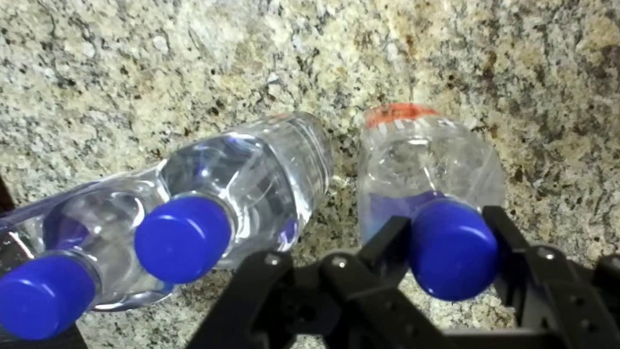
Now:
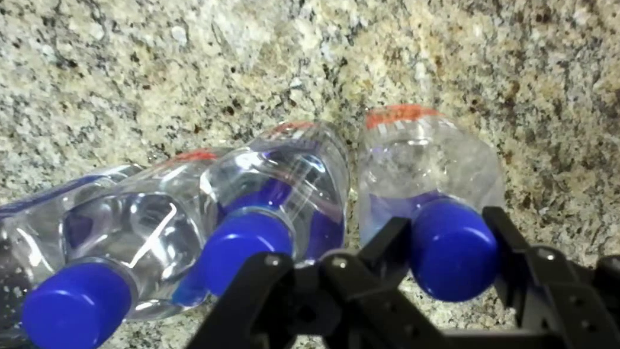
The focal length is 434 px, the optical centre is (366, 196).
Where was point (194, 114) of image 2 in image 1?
[182, 117]
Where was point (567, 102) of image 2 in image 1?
[549, 67]
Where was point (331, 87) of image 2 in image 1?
[307, 78]
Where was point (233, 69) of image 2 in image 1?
[213, 70]
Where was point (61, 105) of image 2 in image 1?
[66, 121]
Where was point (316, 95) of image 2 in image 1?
[293, 87]
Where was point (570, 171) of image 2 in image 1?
[562, 139]
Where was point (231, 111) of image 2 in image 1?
[215, 112]
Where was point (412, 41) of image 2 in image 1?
[380, 23]
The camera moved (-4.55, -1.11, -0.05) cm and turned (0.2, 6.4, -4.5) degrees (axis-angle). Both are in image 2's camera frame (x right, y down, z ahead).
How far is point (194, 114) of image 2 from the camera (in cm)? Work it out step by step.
Match in image 1: (182, 117)
Lens distortion: small
Without the rotation = (182, 117) rotated by (-0.2, -6.4, 4.5) degrees = (129, 97)
Parallax in x = 129 − 194 = -65 px
Pixels from centre = 129 − 366 = -237 px
Depth = (focal length × move right − pixels from centre × move ahead) / parallax = (434 × (-4.55) − (-237) × (-0.05)) / (-65) = (-1974.7 − 11.85) / (-65) = -1986.55 / (-65) = 30.6 cm
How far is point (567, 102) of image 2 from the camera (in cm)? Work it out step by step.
Match in image 1: (549, 67)
Lens distortion: small
Without the rotation = (549, 67) rotated by (-0.2, -6.4, 4.5) degrees = (503, 86)
Parallax in x = 503 − 567 = -64 px
Pixels from centre = 503 − 366 = 137 px
Depth = (focal length × move right − pixels from centre × move ahead) / parallax = (434 × (-4.55) − 137 × (-0.05)) / (-64) = (-1974.7 − (-6.85)) / (-64) = -1967.85 / (-64) = 30.7 cm
